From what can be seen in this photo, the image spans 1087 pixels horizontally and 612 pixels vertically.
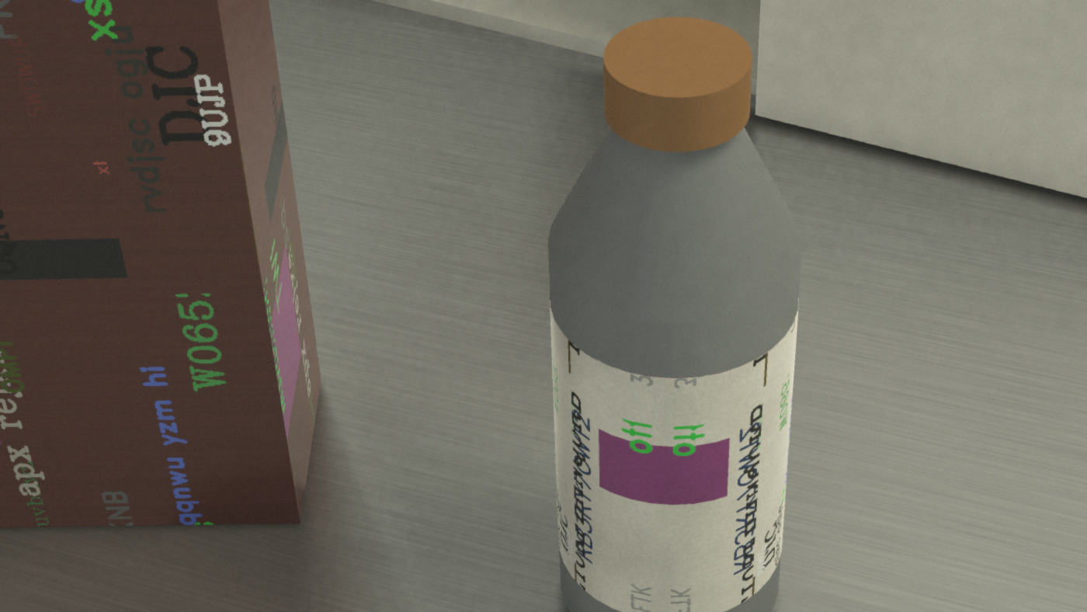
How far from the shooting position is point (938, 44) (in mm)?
593

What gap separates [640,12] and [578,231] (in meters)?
0.293

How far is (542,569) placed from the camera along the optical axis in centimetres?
49.3

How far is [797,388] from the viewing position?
54.2 centimetres

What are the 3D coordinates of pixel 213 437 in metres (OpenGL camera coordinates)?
(-0.083, -0.033, -0.487)

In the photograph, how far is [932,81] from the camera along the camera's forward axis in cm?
60.2

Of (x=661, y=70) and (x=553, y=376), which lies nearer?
(x=661, y=70)

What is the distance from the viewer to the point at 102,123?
427mm

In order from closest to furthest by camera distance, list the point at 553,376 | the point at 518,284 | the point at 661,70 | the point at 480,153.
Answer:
the point at 661,70 < the point at 553,376 < the point at 518,284 < the point at 480,153

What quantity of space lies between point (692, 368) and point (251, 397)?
0.125 metres

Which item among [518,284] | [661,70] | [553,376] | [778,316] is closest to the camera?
[661,70]

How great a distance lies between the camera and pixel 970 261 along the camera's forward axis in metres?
0.583

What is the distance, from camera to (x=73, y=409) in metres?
0.482

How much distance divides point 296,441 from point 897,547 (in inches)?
6.17

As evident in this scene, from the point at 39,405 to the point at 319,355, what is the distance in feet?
0.326

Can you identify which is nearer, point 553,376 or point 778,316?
point 778,316

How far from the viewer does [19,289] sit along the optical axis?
0.457 m

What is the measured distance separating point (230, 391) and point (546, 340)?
115 mm

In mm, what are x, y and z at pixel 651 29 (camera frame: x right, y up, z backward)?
(22, 57, -399)

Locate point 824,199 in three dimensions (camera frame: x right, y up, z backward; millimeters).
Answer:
(88, 34, -609)

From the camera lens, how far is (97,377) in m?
0.475

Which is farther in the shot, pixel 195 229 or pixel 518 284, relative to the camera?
pixel 518 284
